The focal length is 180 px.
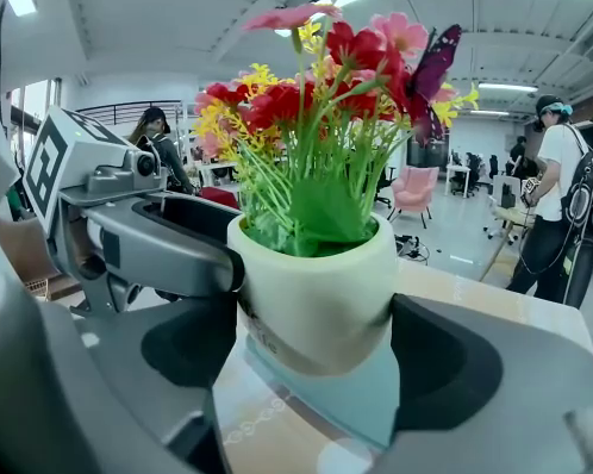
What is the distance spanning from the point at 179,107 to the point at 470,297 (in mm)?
3285

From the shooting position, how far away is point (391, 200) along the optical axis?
334.1 centimetres

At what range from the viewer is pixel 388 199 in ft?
11.015

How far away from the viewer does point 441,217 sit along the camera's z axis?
2.514 m

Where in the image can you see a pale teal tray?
(349, 399)

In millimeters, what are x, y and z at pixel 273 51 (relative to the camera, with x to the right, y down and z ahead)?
(-471, -3029, 2097)

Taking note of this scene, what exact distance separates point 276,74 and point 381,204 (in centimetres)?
347.2

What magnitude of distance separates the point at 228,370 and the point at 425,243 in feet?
7.687

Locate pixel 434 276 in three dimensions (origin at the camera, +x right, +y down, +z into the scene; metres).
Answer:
(0.327, 0.107, 0.369)

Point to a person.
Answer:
[553,191]

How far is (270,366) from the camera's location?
25.2 centimetres

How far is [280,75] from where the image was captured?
9.457 feet

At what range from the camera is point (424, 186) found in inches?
92.30

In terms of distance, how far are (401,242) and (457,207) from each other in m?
2.397

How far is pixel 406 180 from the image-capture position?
8.468 ft

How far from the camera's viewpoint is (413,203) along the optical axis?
224.7 cm
